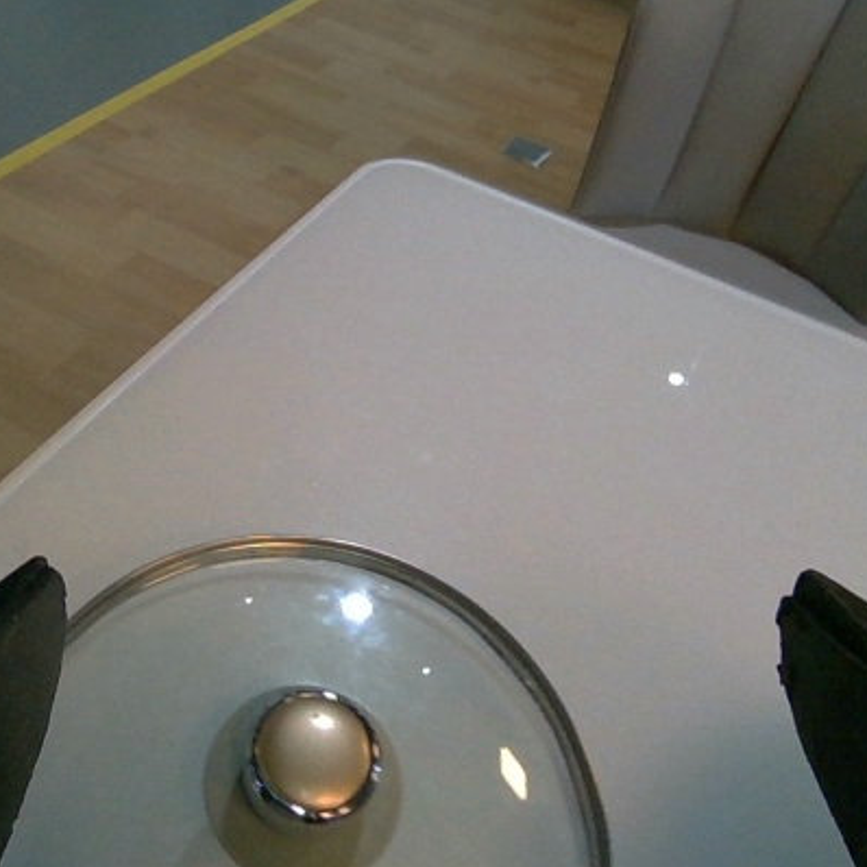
Counting only the direction the gripper points, the silver knob located at (310,752) is ahead of the jaw tips by 0.111 m.
To reach the silver knob located at (310,752), the hand has to go left.
In the wrist view, the vertical jog that puts the tool tip in line with the silver knob located at (310,752) is 0.167 m down.
